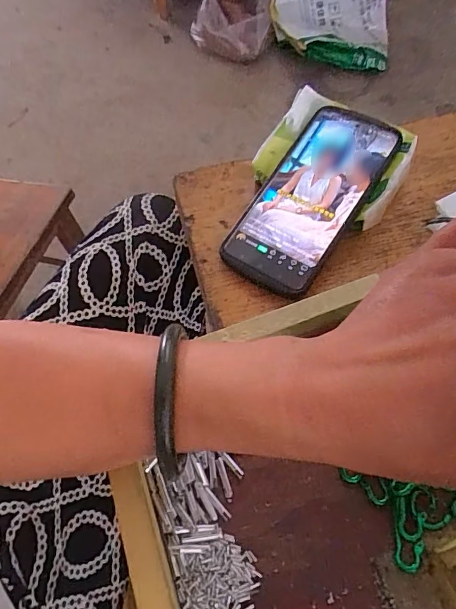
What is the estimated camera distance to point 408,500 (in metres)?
0.24

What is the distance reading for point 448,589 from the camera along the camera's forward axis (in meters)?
0.22

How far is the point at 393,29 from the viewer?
1563mm

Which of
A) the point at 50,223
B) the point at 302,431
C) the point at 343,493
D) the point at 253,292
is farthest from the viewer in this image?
the point at 50,223

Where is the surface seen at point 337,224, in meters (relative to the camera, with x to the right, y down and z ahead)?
(0.085, -0.062, 0.340)

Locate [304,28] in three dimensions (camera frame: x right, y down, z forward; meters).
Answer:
(0.248, -0.895, 1.421)

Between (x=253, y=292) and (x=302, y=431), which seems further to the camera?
(x=253, y=292)

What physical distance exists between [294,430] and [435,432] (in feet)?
0.16

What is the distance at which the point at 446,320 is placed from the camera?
165 mm

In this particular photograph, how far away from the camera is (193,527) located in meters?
0.24

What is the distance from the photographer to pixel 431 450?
0.523 ft

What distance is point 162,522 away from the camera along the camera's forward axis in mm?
240

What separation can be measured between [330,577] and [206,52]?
1.68m

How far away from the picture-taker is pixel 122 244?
1.393 ft

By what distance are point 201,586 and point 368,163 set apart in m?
0.32

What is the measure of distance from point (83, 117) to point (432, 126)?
3.755ft

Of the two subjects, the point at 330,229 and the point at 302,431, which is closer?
the point at 302,431

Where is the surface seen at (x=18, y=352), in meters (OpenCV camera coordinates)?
(-0.102, 0.023, 0.213)

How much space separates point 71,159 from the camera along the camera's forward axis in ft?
4.10

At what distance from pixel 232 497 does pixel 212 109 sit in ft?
4.24

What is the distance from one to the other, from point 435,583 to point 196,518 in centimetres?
12.6

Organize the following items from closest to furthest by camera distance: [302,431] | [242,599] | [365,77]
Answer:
[302,431] → [242,599] → [365,77]

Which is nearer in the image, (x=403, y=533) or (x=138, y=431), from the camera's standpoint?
(x=138, y=431)
